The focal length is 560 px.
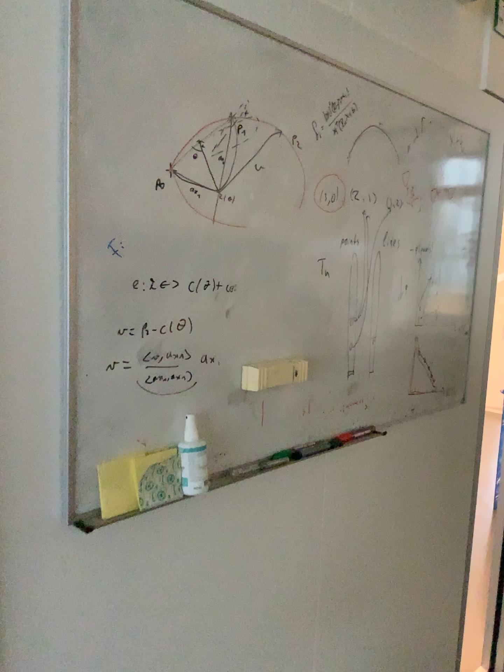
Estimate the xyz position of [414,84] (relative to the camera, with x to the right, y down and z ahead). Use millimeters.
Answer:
(373, -557, 1272)

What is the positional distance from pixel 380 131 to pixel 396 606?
121 centimetres

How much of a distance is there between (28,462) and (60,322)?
190mm

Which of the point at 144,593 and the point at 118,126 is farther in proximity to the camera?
the point at 144,593

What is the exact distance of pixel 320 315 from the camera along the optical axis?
1108 mm

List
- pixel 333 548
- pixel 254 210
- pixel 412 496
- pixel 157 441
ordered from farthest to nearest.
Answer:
1. pixel 412 496
2. pixel 333 548
3. pixel 254 210
4. pixel 157 441

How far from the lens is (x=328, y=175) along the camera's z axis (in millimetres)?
1076

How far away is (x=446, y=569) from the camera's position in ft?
5.53

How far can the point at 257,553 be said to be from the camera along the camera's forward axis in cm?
108

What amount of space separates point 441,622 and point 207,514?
3.71 feet

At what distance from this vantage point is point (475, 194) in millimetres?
1480

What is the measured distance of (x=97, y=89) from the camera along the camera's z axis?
0.73 meters

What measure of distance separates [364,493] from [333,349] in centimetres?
40

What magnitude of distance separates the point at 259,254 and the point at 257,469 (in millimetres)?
383

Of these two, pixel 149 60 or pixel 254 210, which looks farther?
pixel 254 210

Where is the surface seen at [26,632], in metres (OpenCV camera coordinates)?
(-0.31, 0.42, 0.76)

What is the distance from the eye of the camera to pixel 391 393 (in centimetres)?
133

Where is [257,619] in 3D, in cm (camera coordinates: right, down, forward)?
(1, 57, 110)

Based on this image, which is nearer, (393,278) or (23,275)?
(23,275)

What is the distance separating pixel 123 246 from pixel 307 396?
0.50 metres

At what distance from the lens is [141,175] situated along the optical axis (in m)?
0.79

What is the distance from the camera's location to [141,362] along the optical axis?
831mm

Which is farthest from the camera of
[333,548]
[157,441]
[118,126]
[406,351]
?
[406,351]
